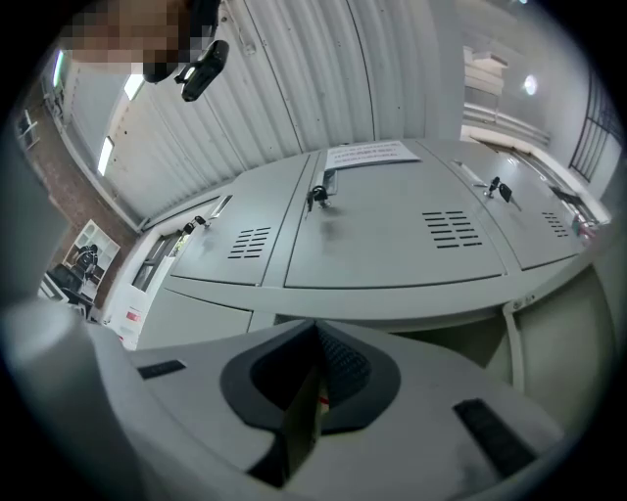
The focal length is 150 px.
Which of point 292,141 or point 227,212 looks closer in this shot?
point 227,212

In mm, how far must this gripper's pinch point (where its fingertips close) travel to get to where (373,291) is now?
70

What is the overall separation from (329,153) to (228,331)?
454 mm

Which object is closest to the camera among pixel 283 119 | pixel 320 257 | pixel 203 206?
pixel 320 257

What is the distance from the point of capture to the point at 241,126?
1173 mm

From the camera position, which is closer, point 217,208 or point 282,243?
point 282,243

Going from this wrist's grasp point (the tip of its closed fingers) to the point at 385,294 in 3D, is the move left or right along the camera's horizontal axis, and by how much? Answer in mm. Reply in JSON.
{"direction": "right", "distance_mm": 74}

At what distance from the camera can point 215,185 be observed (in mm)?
1766

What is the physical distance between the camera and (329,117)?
107.6 cm

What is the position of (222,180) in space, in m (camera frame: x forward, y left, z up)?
(1.729, 1.247, 0.913)

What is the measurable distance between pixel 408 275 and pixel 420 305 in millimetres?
32

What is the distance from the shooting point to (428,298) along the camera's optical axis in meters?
0.11

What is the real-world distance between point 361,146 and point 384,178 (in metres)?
0.20

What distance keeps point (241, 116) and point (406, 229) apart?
5.844 ft

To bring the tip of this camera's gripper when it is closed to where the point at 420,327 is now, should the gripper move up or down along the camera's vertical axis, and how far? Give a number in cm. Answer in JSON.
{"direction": "down", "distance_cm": 2.6}

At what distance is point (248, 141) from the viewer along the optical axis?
1.31 meters

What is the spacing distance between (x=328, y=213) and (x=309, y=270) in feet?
0.32

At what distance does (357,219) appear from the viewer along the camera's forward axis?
195 millimetres

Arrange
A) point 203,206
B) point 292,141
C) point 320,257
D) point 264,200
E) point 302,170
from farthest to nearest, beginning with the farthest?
point 203,206, point 292,141, point 302,170, point 264,200, point 320,257

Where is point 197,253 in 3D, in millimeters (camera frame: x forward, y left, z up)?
(258, 241, -14)

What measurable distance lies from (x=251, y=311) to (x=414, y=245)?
20.2 centimetres

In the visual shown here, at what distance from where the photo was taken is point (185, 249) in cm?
28.8

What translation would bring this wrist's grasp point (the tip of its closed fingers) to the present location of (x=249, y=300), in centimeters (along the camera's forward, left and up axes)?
(5.6, 7.1, -1.1)

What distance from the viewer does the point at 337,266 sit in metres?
0.16

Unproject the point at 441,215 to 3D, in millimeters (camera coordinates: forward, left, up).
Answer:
(160, -171, 42)

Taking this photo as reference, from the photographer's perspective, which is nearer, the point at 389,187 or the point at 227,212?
the point at 389,187

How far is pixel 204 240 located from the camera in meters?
0.28
